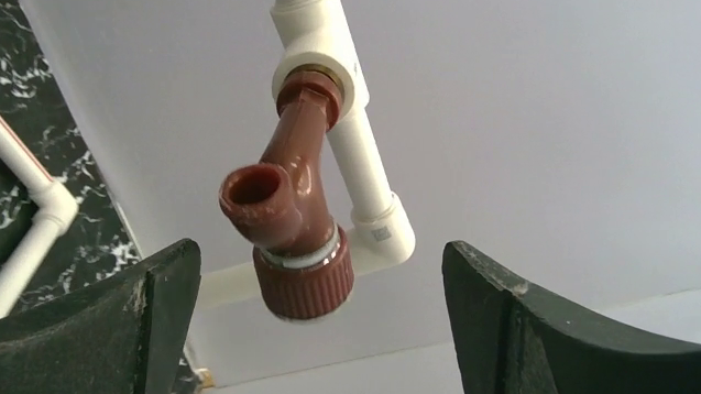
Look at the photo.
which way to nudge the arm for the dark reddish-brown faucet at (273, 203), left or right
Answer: left
